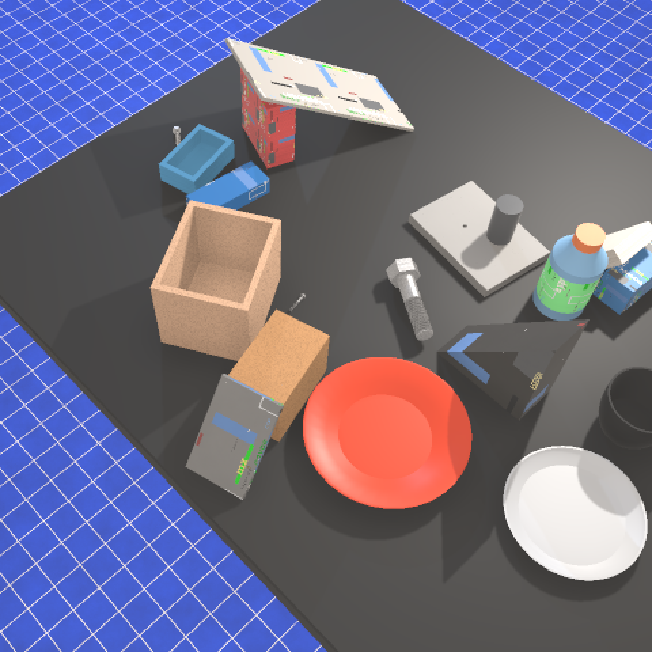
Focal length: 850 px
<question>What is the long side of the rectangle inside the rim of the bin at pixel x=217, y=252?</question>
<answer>0.107 metres.</answer>
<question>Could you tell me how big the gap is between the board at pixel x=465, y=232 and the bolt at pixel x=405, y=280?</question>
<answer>0.044 metres.</answer>
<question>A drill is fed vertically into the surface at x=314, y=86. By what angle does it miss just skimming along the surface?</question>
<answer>59°.</answer>
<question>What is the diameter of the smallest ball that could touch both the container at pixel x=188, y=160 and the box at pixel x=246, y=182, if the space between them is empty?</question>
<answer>0.009 metres.</answer>
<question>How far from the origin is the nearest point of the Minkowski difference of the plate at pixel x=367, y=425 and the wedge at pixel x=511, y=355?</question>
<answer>0.032 metres.</answer>
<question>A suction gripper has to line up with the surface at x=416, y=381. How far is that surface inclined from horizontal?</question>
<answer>25°.</answer>
